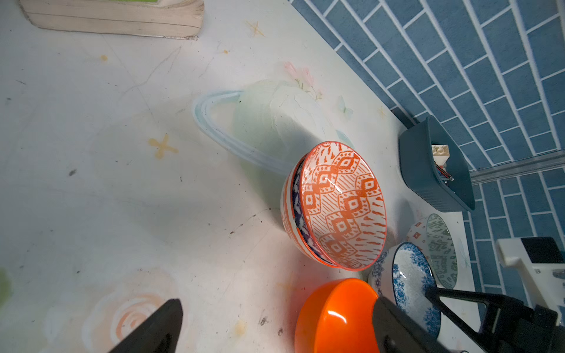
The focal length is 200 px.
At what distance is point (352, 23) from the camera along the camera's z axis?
388 mm

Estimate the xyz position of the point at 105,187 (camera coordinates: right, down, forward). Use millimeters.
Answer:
(-131, -1, 152)

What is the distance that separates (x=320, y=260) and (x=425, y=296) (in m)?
0.20

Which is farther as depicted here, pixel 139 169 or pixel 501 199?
pixel 501 199

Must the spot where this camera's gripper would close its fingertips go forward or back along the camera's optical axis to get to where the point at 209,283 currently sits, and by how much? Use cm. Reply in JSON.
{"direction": "forward", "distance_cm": 8.2}

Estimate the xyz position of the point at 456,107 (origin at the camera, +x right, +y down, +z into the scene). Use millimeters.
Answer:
(469, -197, 513)

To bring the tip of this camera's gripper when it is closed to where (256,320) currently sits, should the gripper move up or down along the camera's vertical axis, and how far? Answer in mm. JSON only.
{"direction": "down", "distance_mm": 70}

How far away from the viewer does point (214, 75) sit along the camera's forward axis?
0.23 metres

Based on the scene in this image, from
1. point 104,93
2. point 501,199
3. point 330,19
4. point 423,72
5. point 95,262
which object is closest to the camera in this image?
point 95,262

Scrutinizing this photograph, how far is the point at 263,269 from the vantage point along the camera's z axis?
20.9 centimetres

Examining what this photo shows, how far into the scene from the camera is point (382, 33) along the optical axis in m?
0.39

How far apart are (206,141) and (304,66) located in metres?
0.24

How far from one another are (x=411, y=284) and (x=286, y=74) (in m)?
0.34

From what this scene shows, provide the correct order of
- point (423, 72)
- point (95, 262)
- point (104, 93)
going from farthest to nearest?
point (423, 72)
point (104, 93)
point (95, 262)

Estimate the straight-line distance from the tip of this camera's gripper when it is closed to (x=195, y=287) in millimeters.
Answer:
106

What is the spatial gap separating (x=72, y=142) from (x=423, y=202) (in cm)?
63.2

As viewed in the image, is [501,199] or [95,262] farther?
[501,199]

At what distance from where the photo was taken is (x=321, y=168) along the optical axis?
230 mm

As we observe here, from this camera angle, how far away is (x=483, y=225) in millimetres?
616

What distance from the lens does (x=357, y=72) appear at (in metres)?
0.47

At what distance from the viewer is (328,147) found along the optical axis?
20.3cm

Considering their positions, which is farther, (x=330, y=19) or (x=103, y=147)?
(x=330, y=19)

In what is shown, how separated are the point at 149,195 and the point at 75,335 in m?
0.10

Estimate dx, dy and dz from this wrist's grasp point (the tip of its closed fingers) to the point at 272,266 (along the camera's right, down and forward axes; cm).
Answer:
(-0.5, 2.9, 12.0)

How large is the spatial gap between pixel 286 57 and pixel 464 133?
0.60 meters

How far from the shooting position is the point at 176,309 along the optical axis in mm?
84

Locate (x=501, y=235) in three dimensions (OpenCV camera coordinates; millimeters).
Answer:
(664, 127, 579)
